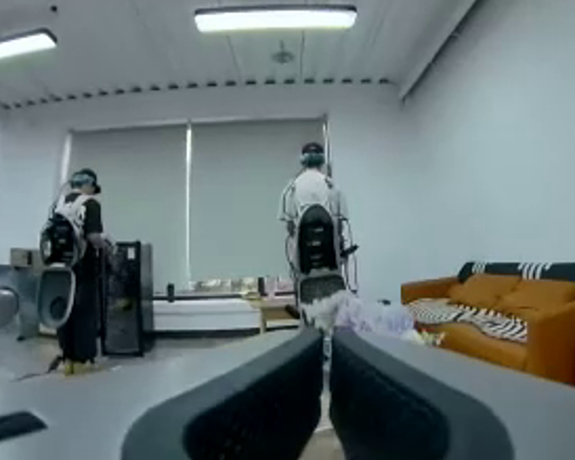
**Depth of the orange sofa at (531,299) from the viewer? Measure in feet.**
The camera is 5.0 feet from the orange sofa at (531,299).

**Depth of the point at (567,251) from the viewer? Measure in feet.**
The camera is 4.8 feet from the point at (567,251).

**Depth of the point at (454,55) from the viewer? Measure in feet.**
The camera is 7.6 feet from the point at (454,55).

